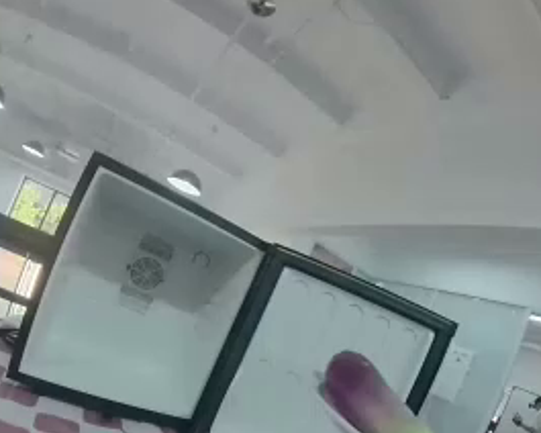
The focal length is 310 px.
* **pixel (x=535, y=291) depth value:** 2.6 m
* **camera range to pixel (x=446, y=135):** 2.7 m
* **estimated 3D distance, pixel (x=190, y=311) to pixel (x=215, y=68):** 3.8 m
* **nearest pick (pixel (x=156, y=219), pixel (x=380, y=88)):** pixel (x=156, y=219)
